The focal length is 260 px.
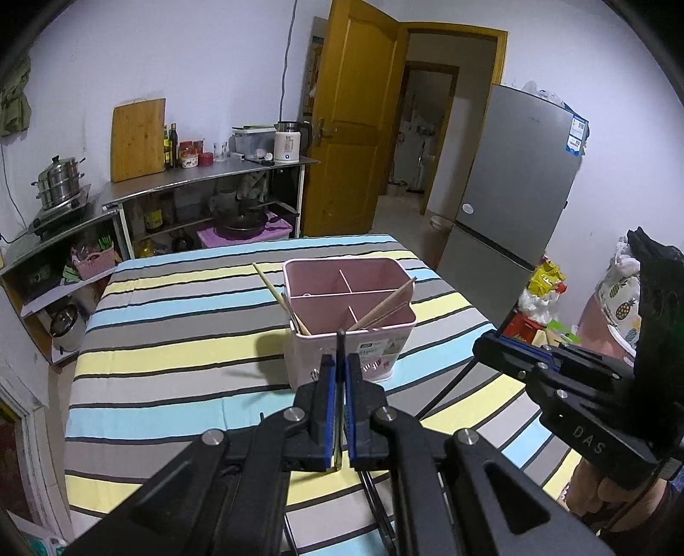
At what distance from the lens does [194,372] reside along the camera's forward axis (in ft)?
1.01

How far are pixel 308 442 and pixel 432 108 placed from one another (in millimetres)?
4086

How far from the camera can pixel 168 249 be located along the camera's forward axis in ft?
4.46

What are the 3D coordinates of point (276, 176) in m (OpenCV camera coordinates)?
(-0.433, -0.822, 1.690)

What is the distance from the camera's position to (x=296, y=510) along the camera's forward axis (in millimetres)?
201

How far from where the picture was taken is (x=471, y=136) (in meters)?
2.23

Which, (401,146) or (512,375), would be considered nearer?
(512,375)

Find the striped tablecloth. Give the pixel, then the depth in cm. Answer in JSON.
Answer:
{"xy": [180, 342], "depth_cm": 33.9}

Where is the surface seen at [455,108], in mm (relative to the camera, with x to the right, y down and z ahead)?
(1318, -2084, 2199)

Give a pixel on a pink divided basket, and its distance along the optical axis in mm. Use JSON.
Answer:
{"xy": [338, 278], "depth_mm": 333}

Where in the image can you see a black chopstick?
(341, 342)

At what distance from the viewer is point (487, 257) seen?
3.723 feet

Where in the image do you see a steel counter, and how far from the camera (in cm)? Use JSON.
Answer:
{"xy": [207, 171], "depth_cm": 109.3}

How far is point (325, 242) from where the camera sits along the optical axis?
2.172ft

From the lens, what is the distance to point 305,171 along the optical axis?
4.950 ft

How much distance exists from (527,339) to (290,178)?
69.01 inches

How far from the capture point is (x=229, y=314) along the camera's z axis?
40.2 centimetres

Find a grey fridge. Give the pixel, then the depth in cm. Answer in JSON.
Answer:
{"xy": [513, 180], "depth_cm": 90.6}

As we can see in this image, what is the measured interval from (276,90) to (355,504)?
1976 mm

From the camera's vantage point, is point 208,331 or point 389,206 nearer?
point 208,331

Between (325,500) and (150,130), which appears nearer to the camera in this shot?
(325,500)

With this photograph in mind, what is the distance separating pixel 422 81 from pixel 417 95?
35.9 cm
